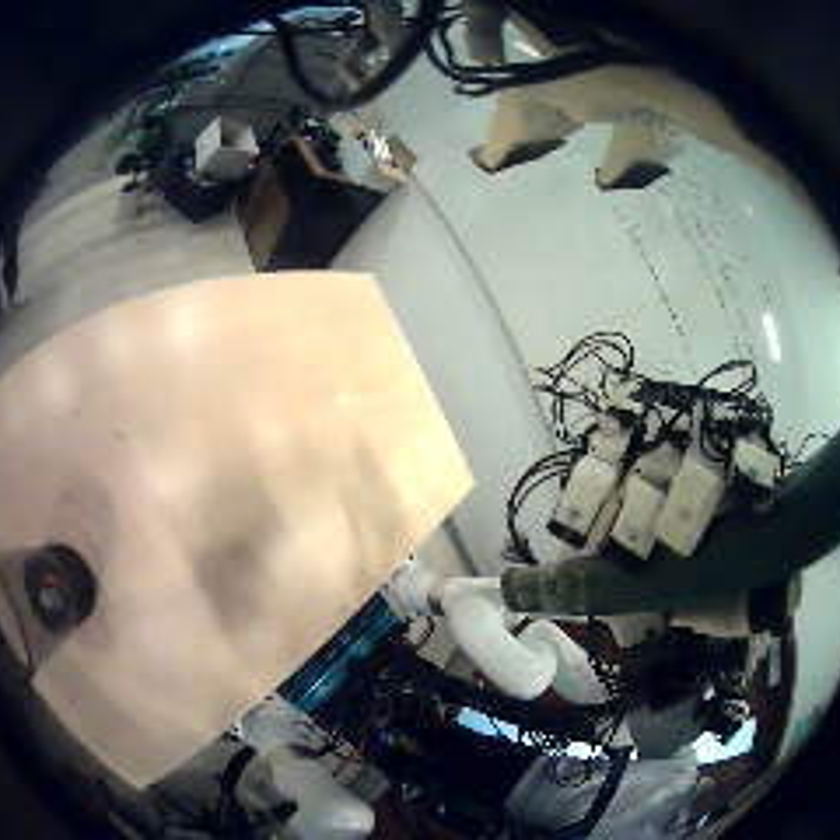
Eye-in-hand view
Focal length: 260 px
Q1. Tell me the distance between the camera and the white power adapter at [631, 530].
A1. 0.078 m

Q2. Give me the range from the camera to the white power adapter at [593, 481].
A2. 0.104 m

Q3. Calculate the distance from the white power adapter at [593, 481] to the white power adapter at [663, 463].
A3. 0.032 m

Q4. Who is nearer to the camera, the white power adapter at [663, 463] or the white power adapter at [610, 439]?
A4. The white power adapter at [663, 463]

